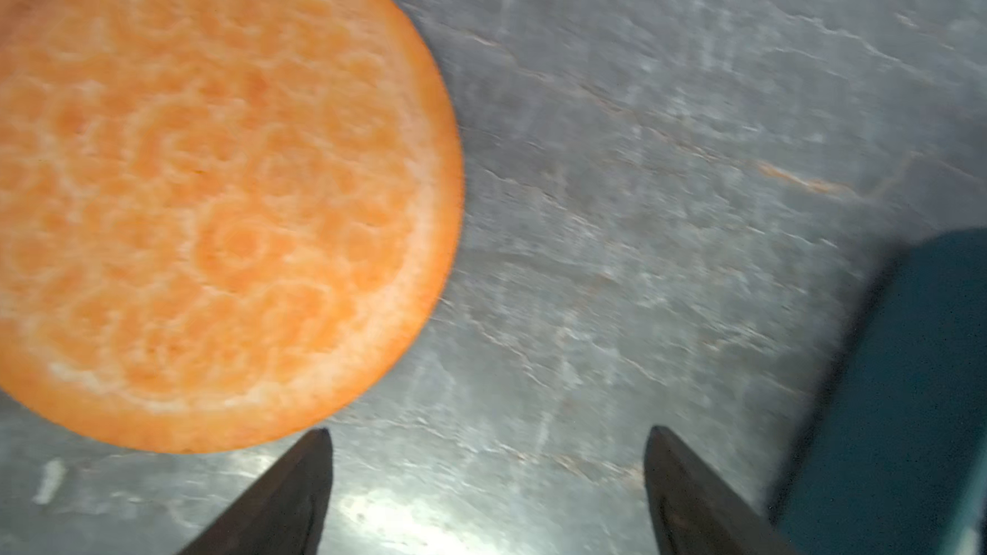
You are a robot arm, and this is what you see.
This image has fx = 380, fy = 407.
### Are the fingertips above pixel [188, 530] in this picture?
yes

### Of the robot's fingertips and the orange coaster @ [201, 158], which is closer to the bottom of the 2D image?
the robot's fingertips

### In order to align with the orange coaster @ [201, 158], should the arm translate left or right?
left

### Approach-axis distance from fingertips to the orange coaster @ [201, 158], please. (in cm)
9.5 cm

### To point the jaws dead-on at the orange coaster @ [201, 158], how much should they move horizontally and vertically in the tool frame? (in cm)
left by 11.7 cm / up by 4.5 cm

